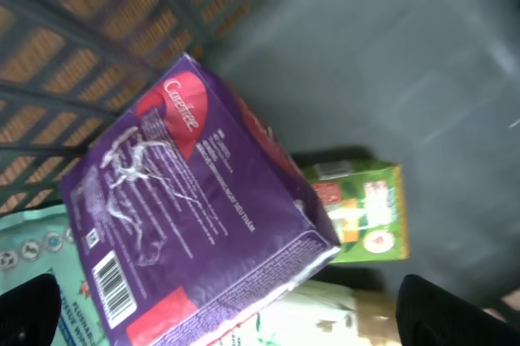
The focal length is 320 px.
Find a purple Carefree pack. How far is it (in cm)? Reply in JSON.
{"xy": [192, 188], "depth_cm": 14.5}
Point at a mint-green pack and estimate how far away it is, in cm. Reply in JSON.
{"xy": [4, 252], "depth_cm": 19.6}
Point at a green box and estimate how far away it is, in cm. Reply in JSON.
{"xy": [370, 213], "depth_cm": 17.3}
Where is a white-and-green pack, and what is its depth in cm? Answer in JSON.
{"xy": [330, 311], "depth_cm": 19.0}
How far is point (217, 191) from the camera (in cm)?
14.0
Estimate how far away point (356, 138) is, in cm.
21.0
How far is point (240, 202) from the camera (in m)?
0.135
